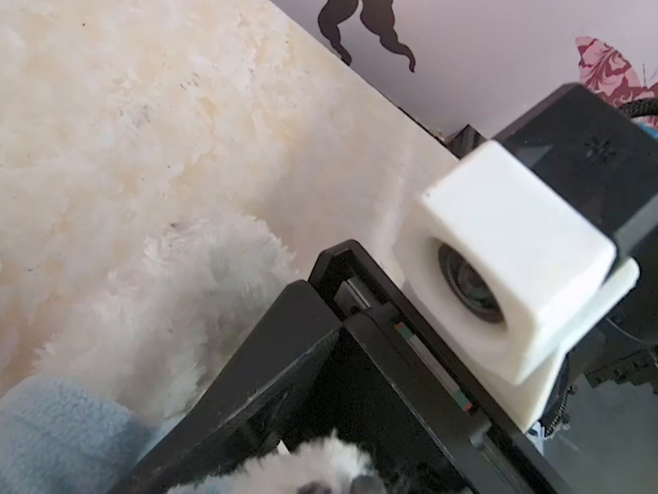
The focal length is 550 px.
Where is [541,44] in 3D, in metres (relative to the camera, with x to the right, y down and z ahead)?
(0.249, -0.223, 0.623)

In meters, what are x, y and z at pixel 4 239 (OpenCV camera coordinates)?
(-0.189, -0.005, 0.322)

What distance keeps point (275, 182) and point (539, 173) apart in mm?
382

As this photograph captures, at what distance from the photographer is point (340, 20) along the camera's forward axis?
0.67 metres

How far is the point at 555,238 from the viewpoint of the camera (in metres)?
0.09

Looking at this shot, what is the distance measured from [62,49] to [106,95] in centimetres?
4.8

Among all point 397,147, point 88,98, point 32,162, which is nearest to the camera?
point 32,162

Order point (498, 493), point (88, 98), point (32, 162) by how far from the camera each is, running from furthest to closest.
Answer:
point (88, 98), point (32, 162), point (498, 493)

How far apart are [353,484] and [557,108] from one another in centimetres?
7.4

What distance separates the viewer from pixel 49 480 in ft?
0.44

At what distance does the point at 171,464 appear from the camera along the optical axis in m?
0.13

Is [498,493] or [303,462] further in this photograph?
[498,493]

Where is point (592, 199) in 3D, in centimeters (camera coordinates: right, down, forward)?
(4.6, -0.8, 9.4)

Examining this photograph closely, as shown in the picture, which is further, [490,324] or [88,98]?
[88,98]

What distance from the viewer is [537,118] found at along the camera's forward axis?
103mm

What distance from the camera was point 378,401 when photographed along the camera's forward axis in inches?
6.15

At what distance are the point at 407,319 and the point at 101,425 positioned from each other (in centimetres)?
8.7

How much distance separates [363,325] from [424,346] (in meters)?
0.02

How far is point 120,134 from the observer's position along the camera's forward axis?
1.321 ft

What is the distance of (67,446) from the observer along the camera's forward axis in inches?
5.36

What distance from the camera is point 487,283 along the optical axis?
0.343 feet

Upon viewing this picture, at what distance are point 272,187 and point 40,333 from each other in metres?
0.21

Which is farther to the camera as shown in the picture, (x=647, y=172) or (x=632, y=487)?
(x=632, y=487)
